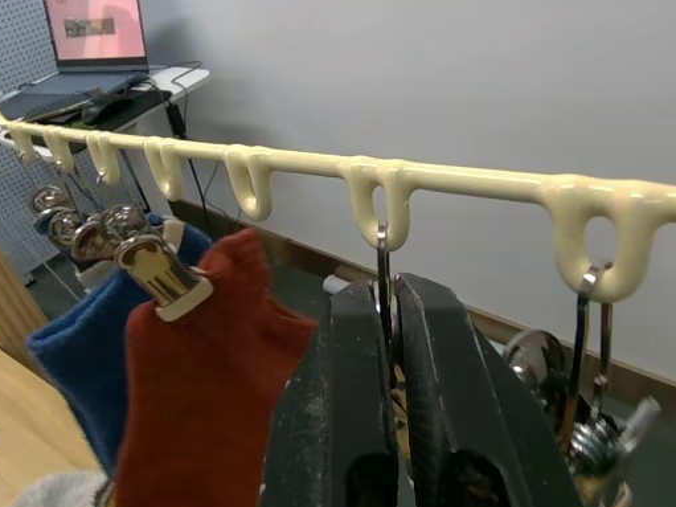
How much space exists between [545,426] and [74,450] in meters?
0.401

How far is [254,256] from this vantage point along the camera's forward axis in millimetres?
190

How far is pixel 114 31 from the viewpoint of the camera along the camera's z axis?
1.220 meters

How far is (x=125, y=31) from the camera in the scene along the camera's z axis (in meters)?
1.206

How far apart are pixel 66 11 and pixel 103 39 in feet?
0.472

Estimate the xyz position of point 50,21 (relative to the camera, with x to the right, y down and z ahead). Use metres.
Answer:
(-0.746, -0.601, 1.311)

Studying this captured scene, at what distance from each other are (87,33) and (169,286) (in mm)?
1356

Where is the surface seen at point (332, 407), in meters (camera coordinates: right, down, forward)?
(-0.001, 0.019, 0.064)

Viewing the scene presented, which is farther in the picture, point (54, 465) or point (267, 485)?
point (54, 465)

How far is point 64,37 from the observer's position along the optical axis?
130.5 centimetres

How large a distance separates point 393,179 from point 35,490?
368 millimetres

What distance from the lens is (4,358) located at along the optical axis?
1.529 feet

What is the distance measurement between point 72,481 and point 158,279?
265 millimetres

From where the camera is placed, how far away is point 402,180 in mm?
108

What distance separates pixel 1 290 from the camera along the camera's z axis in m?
0.467

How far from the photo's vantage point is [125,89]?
1.154 m

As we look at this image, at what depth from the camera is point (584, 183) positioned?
9.3 centimetres

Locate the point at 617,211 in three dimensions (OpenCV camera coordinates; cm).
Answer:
(5.0, -0.8, 9.1)
